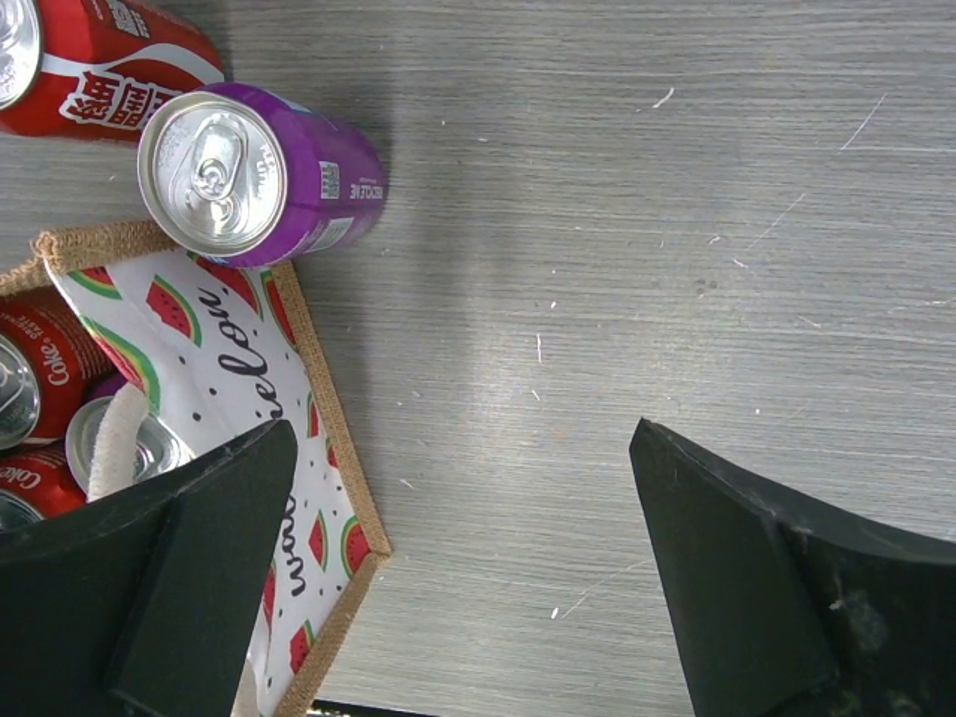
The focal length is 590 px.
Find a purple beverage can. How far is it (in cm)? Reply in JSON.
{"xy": [257, 179], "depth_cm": 19.7}
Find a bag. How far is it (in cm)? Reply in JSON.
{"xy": [190, 317], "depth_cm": 22.4}
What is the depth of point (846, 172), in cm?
27.8
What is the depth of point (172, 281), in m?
0.222
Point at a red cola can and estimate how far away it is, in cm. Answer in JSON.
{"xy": [51, 359], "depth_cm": 23.2}
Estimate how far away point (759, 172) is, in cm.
28.2
